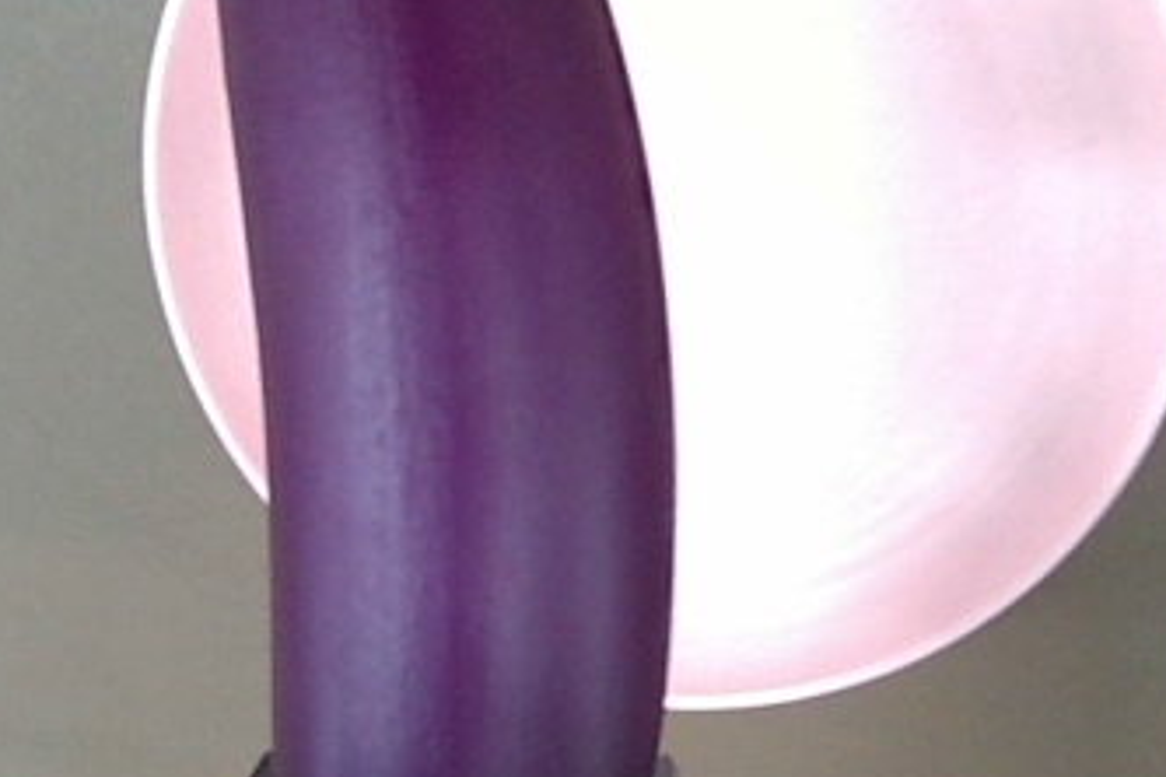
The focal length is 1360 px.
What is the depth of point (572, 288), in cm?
11.3
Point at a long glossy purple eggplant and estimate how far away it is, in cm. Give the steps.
Location: (456, 281)
Edge pixels: (268, 429), (671, 410)
Apparent size = sqrt((671 - 268)^2 + (429 - 410)^2) = 403 px
Physical size ≈ 3.6 cm
Distance = focal length * physical size / apparent size = 1360 * 3.6 / 403 = 12.1 cm
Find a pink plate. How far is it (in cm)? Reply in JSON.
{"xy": [908, 40], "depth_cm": 24.2}
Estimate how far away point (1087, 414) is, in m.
0.239
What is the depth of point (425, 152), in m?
0.110
